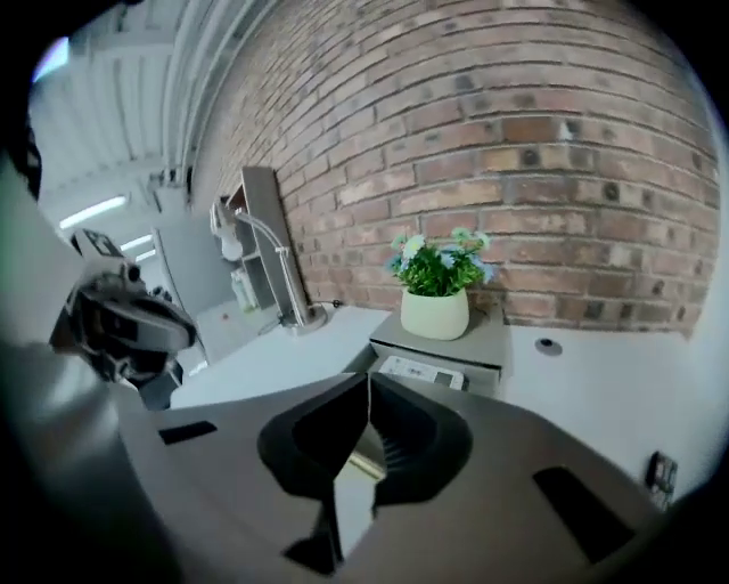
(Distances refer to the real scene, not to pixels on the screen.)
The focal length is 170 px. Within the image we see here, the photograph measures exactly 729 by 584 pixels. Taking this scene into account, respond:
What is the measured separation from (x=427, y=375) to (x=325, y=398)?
0.223m

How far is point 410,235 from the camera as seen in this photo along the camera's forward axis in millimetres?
390

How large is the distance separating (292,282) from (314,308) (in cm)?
13.2

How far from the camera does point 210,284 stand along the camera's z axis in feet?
4.138

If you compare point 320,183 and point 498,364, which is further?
point 320,183

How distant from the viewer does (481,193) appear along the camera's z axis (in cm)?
27.1

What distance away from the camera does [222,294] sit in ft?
4.463

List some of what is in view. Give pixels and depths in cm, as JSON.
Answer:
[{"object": "remote", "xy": [420, 373], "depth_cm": 25.3}]

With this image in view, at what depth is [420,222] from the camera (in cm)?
36.5

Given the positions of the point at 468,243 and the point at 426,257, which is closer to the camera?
the point at 426,257

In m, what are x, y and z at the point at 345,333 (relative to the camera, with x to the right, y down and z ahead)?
(-0.061, 0.115, 0.451)

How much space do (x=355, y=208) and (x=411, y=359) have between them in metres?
0.397

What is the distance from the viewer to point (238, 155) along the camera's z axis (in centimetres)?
70.0

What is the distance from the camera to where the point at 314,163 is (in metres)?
0.455

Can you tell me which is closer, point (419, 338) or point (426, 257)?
point (426, 257)

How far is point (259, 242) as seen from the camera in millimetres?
560

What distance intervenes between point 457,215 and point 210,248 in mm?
1920

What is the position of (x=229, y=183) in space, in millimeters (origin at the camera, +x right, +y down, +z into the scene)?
(-953, -738, 876)
